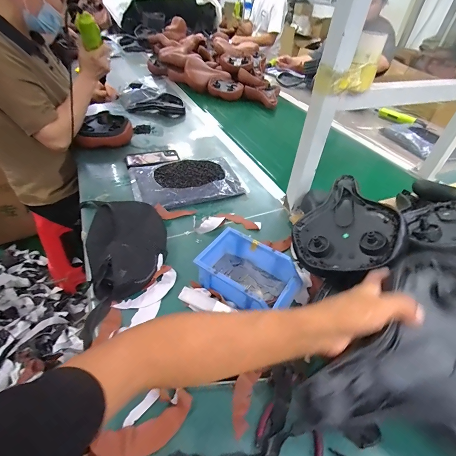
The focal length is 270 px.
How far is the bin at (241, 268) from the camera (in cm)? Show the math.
Edge pixels: (199, 253), (293, 300)
Real size ≈ 19.8 cm
Size in the image = sqrt((293 - 199)^2 + (300 - 253)^2) = 105 px
Depth = focal length * real size / size in the image = 270 * 19.8 / 105 = 50.9 cm
